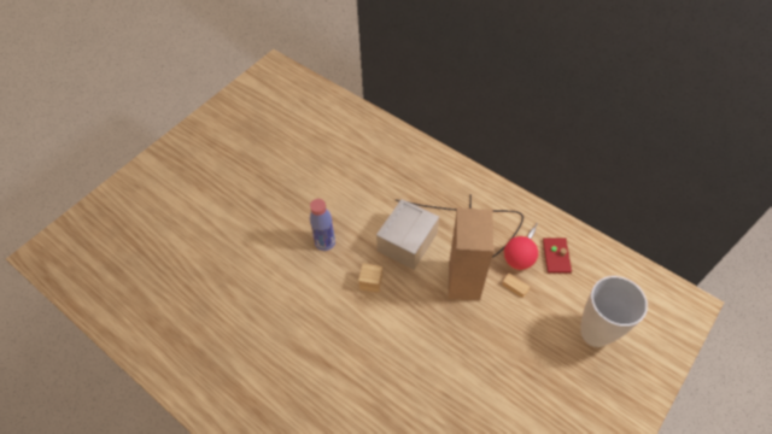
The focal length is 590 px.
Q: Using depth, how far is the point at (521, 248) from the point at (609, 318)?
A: around 0.204 m
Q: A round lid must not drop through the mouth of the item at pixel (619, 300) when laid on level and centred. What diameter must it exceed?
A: around 0.086 m
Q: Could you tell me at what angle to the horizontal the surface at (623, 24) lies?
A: around 90°
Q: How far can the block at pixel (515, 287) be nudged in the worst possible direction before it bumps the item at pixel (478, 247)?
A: around 0.043 m
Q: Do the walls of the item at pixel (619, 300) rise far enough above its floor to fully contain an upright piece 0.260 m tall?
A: no
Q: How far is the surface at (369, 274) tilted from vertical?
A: around 90°
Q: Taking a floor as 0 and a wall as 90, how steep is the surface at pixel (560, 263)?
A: around 0°
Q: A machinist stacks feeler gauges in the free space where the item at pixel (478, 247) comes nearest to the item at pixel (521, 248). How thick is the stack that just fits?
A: around 0.044 m
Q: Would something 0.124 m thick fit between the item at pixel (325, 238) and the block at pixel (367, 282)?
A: no
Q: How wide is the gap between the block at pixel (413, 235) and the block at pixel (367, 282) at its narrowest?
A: around 0.042 m
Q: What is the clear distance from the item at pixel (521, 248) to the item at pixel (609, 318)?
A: around 0.128 m
